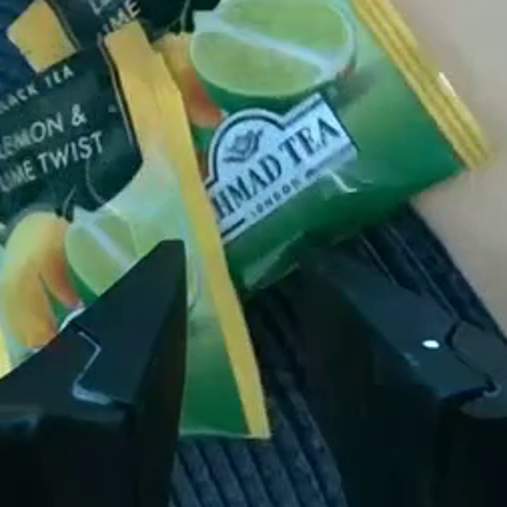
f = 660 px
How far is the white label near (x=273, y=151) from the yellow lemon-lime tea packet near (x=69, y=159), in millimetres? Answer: The 3D distance between the white label near (x=273, y=151) and the yellow lemon-lime tea packet near (x=69, y=159) comes to 43 millimetres.
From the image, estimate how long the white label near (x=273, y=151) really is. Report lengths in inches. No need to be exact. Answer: Based on the photo, the length of the white label near (x=273, y=151) is estimated at 1 inch.
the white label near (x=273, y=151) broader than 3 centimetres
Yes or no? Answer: no
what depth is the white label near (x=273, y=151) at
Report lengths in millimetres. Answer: The camera sees the white label near (x=273, y=151) at a depth of 105 millimetres.
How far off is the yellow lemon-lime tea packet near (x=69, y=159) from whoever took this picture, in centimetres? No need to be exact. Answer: The camera sees the yellow lemon-lime tea packet near (x=69, y=159) at a depth of 13 centimetres.
